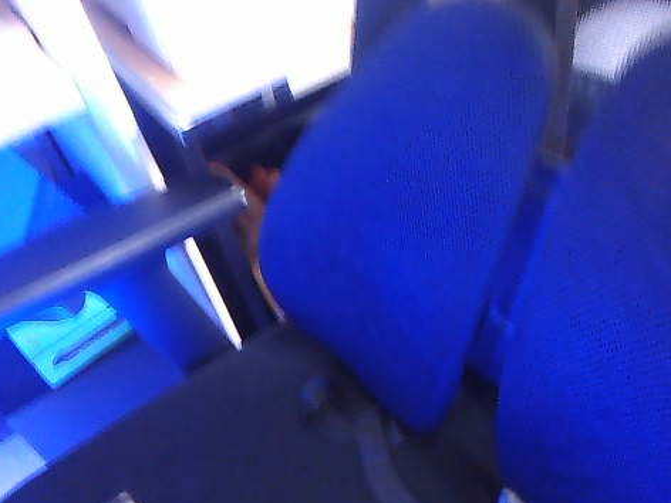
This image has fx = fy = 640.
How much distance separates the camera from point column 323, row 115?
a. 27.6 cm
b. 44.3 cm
b
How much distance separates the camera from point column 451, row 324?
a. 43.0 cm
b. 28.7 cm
a
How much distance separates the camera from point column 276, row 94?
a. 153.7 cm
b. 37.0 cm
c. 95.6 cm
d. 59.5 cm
d
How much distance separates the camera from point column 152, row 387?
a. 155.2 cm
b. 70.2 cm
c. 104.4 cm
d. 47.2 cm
b
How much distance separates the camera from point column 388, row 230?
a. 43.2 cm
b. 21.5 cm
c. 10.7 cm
a
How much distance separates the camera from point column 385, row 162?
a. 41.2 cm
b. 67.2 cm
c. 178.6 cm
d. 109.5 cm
a
